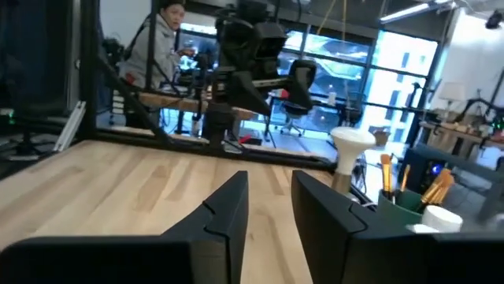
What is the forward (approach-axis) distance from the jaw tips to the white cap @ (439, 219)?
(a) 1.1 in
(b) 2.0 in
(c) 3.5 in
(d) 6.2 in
c
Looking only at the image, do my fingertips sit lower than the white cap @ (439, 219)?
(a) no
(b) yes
a
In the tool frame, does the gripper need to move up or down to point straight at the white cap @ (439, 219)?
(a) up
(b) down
b
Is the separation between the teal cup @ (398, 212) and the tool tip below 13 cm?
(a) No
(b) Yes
a
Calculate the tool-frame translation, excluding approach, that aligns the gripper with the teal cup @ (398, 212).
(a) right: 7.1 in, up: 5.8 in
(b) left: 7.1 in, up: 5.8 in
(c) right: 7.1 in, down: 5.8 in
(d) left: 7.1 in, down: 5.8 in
c
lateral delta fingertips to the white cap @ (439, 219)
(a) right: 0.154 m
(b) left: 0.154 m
a
